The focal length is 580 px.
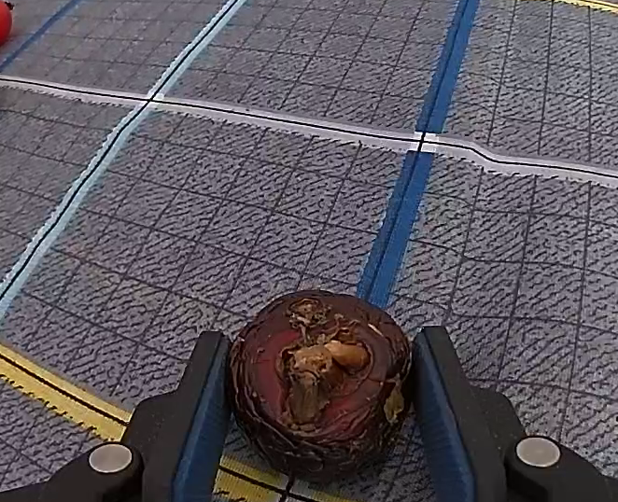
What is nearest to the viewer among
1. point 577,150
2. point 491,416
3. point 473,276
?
point 491,416

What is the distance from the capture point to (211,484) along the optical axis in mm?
89

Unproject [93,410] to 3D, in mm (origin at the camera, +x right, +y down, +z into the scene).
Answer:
(-54, 41, 134)

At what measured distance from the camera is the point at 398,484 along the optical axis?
0.11 metres

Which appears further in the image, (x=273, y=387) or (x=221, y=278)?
(x=221, y=278)

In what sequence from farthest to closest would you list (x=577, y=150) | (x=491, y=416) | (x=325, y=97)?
(x=325, y=97)
(x=577, y=150)
(x=491, y=416)

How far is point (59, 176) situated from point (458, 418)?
0.16 meters

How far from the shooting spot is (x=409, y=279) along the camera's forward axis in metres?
0.14

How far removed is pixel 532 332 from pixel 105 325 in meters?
0.11

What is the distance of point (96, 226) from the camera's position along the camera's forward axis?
17.1 cm

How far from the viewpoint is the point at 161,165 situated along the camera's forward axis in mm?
184

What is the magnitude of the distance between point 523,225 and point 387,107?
6.4cm

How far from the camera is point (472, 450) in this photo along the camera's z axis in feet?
0.26

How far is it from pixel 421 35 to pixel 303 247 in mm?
108

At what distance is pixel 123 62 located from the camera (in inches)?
9.07

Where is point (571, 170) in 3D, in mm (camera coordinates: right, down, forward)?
(79, -23, 159)

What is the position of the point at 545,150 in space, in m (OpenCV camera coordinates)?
(0.073, -0.030, 0.165)

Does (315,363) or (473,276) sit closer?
(315,363)

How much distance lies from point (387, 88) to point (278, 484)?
0.14 metres

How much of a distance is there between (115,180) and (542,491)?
0.519ft

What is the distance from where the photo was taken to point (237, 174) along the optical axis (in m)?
0.18

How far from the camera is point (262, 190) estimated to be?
170 mm

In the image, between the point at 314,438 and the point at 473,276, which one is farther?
the point at 473,276
